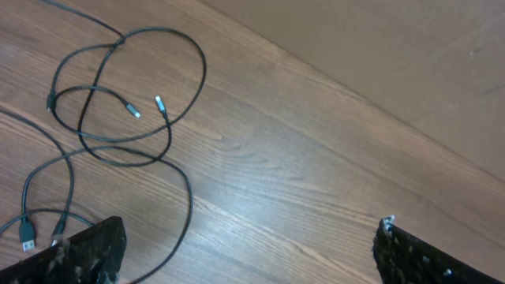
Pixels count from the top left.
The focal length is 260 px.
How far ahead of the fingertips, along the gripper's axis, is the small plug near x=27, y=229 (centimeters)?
21.0 cm

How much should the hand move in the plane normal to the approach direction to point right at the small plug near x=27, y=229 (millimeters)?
336 mm left, then 211 mm down

